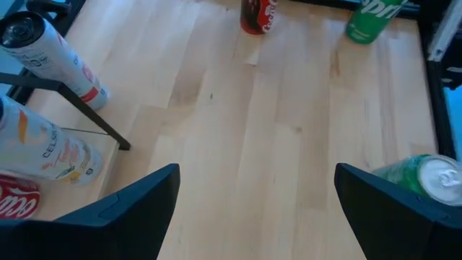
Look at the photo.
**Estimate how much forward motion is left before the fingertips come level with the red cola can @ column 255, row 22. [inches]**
The fingertips would draw level with the red cola can @ column 255, row 22 after a forward move of 15.2 inches.

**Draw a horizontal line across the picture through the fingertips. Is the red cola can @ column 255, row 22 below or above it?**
In the picture, the red cola can @ column 255, row 22 is above the fingertips.

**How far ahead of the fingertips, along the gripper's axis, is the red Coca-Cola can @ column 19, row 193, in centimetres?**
For the fingertips to be even with the red Coca-Cola can @ column 19, row 193, the arm must advance 12.8 centimetres.

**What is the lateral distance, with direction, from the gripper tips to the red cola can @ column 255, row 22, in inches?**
Lining my fingers up with the red cola can @ column 255, row 22 takes a sideways move of 1.2 inches right.

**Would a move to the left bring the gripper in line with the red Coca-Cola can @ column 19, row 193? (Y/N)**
Y

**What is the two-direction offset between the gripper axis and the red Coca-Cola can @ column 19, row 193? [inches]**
To center the red Coca-Cola can @ column 19, row 193 on the tool axis, the gripper moves 10.1 inches left and 4.0 inches down.

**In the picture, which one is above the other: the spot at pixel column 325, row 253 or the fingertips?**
The fingertips appear above the spot at pixel column 325, row 253 in the picture.

